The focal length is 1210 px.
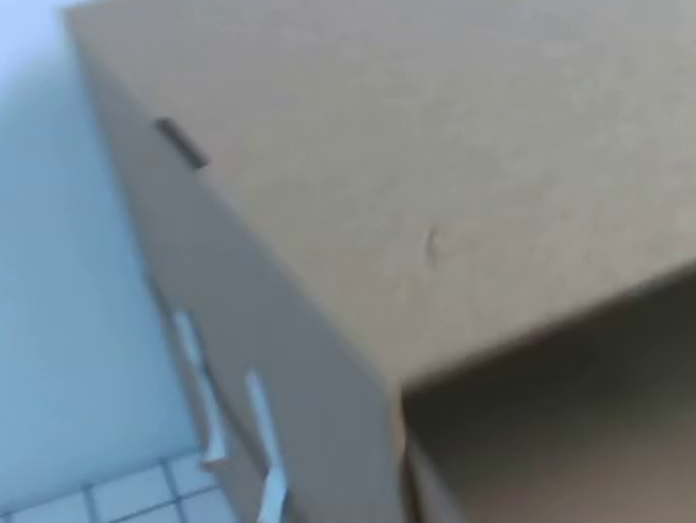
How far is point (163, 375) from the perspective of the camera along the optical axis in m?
0.708

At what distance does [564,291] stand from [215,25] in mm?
247

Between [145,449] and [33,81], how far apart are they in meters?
0.243

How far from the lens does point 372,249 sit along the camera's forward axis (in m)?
0.324

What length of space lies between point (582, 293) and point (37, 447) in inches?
19.38

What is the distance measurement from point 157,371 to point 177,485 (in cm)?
7.7

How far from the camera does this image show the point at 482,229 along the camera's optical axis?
0.321 metres

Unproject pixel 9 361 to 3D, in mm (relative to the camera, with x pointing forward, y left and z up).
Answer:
(674, 184, -55)

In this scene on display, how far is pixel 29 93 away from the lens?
596 millimetres

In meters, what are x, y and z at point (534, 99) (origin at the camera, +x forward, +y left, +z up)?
(0.381, -0.058, 0.051)

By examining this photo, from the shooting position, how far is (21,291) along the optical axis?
0.653m

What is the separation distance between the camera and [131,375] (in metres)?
0.701

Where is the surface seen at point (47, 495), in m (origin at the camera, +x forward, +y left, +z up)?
(0.733, 0.179, -0.141)

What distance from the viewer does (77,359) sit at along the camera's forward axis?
0.686 meters

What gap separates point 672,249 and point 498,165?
6.8 cm

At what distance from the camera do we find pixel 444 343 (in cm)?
28.3

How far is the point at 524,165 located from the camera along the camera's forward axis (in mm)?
346
